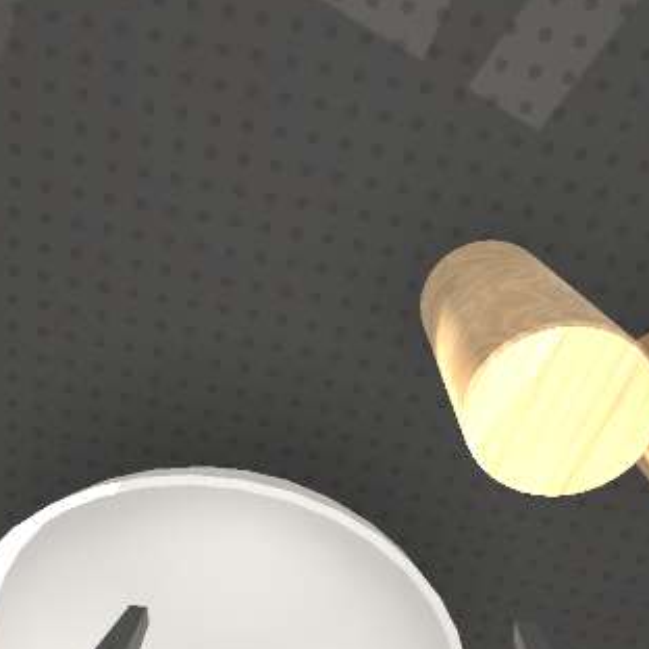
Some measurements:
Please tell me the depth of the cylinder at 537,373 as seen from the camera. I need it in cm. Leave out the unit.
10.7
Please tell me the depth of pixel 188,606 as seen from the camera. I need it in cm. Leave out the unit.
20.7
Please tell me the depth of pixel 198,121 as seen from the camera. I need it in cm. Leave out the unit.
15.2
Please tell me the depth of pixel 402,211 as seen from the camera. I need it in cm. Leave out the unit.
15.9
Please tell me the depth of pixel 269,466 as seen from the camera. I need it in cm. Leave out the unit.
19.0
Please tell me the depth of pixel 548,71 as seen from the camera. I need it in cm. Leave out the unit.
14.5
